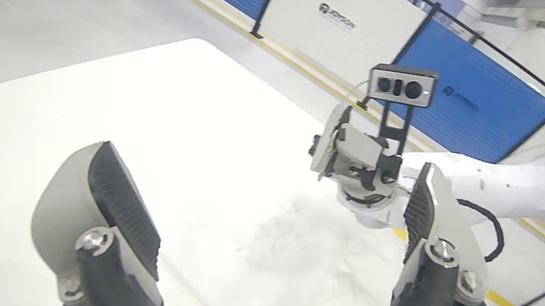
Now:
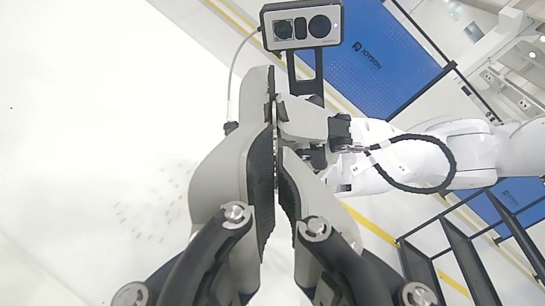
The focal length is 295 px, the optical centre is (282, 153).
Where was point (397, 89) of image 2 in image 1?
[502, 131]
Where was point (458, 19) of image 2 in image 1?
out of view
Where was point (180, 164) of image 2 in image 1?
[282, 206]
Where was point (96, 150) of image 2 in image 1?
[218, 192]
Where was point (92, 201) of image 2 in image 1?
[216, 232]
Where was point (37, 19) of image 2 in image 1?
[177, 94]
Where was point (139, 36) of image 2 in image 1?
[247, 101]
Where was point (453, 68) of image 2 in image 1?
out of view
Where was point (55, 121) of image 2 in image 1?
[190, 169]
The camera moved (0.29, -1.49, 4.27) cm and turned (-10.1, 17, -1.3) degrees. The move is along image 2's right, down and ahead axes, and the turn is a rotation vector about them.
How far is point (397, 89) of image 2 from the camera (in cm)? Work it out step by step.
Match in image 1: (502, 131)
Lens distortion: too large to triangulate
Depth ~ 322.7 cm
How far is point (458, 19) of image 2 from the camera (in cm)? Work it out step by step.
Match in image 1: out of view, so can't triangulate
Depth ~ 526.9 cm
